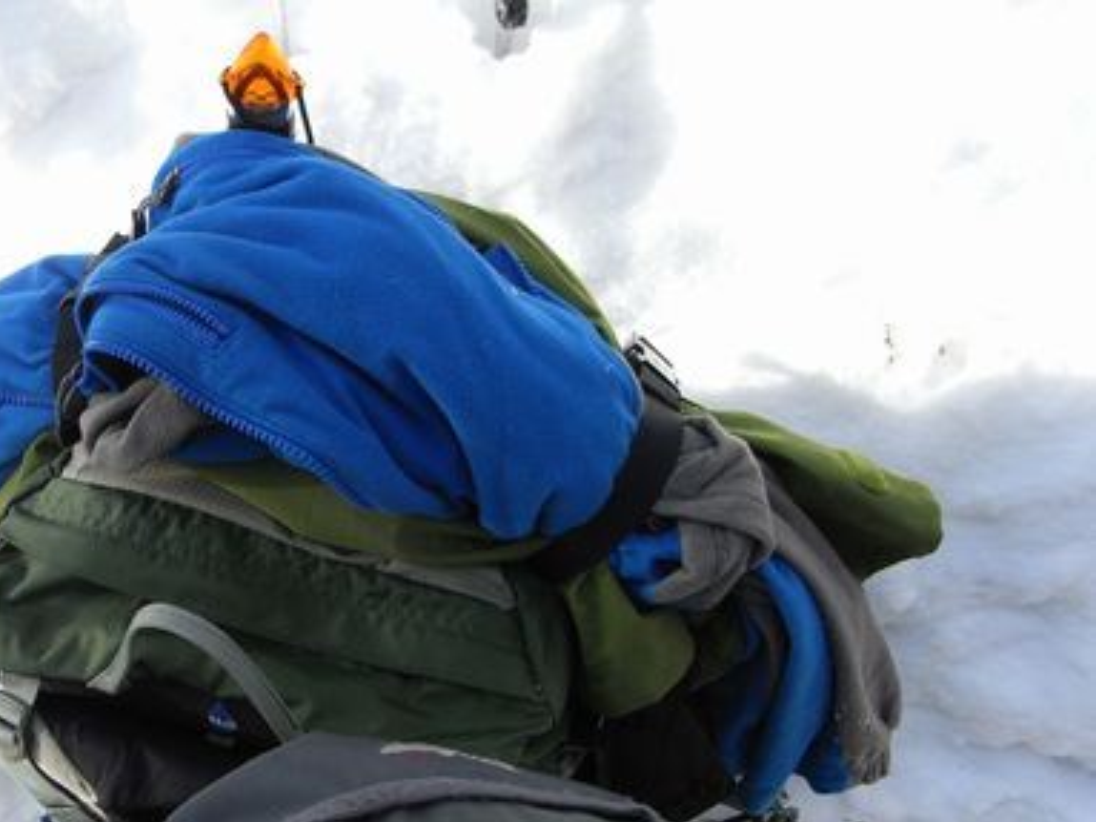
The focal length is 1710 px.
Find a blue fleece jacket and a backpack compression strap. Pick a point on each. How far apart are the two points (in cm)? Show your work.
Blue fleece jacket: pixel (364, 339), depth: about 84.7 cm
Backpack compression strap: pixel (630, 474), depth: about 91.3 cm
Offset across the image: about 15.5 cm
Depth offset = 91.3 - 84.7 = 6.6 cm
Distance = sqrt(offset across the image^2 + depth offset^2) = sqrt(15.5^2 + 6.6^2) = 16.8 cm
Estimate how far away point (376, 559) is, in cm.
91.6
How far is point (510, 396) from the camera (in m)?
0.855
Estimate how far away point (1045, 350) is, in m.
1.167
